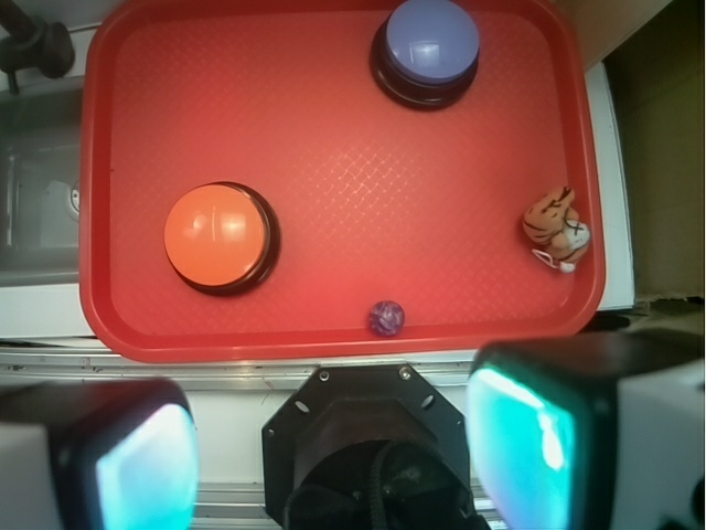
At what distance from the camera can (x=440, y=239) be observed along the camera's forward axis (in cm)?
29.0

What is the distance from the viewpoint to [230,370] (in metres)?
0.284

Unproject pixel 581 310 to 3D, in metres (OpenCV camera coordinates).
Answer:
(0.193, 0.032, 0.276)

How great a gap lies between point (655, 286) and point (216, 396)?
371mm

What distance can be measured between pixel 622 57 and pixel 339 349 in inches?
13.92

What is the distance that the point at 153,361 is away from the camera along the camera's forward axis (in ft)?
0.900

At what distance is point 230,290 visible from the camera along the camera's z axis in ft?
0.885

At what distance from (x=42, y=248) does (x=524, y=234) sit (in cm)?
40.0

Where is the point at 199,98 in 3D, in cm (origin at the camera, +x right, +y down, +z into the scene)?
(-11.2, -14.2, 29.4)

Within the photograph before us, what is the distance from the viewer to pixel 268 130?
0.293m

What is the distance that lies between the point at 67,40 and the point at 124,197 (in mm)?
156

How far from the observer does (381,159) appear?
0.292 metres

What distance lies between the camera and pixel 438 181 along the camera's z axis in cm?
29.2

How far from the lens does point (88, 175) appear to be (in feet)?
0.913

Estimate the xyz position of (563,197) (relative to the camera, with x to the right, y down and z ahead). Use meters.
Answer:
(0.171, -0.055, 0.265)

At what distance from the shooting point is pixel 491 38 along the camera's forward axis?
0.298m

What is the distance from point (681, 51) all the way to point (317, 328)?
35.2 cm

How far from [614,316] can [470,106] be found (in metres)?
0.215
